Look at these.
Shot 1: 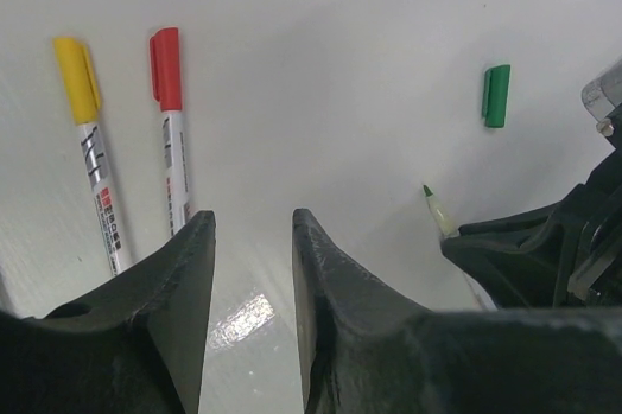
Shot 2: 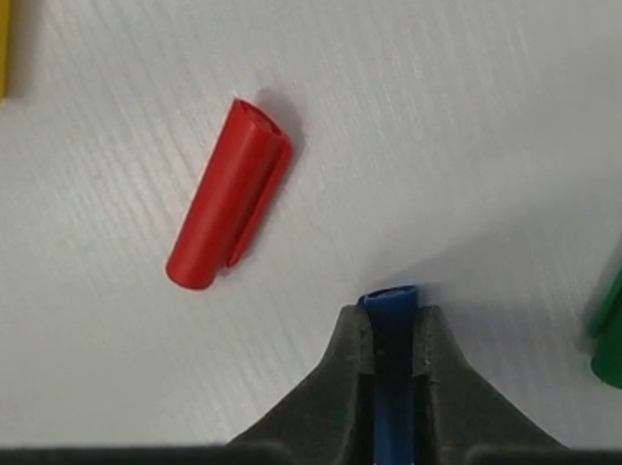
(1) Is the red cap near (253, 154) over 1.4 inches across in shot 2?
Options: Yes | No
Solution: No
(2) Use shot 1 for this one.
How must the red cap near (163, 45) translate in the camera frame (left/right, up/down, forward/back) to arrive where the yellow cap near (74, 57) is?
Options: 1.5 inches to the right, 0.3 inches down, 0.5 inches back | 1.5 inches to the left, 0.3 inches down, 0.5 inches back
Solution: 1.5 inches to the left, 0.3 inches down, 0.5 inches back
